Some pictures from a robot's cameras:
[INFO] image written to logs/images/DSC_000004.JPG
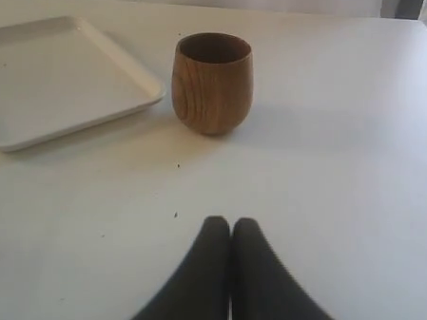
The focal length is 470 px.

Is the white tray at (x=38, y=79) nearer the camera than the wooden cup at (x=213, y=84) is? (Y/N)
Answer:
N
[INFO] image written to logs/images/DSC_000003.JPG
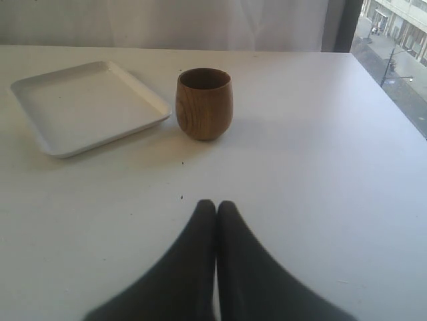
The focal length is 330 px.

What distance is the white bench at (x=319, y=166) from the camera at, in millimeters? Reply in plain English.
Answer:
The distance between the camera and the white bench at (x=319, y=166) comes out to 423 millimeters.
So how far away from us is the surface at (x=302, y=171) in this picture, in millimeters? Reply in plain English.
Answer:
From the look of it, the surface at (x=302, y=171) is 417 millimeters from the camera.
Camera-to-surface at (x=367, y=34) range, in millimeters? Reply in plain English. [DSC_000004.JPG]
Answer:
The depth at the surface at (x=367, y=34) is 659 millimeters.
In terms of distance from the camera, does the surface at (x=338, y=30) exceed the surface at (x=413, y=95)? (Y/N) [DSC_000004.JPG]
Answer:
Y
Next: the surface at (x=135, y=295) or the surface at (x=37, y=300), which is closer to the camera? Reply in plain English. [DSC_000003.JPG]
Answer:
For the surface at (x=135, y=295) versus the surface at (x=37, y=300), closer to the camera is the surface at (x=135, y=295).
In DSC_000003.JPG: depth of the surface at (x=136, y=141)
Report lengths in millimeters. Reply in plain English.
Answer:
In camera coordinates, the surface at (x=136, y=141) has a depth of 460 millimeters.
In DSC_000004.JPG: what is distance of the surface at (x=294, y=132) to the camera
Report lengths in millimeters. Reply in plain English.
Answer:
The surface at (x=294, y=132) lies at roughly 454 millimeters from the camera.
